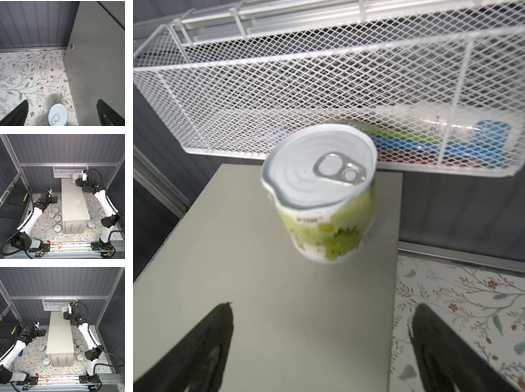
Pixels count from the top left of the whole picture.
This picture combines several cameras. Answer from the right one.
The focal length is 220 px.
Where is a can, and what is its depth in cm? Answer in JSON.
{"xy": [322, 194], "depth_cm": 12.6}
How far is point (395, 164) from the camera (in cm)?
20.6
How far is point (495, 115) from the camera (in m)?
0.169
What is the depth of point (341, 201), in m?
0.120
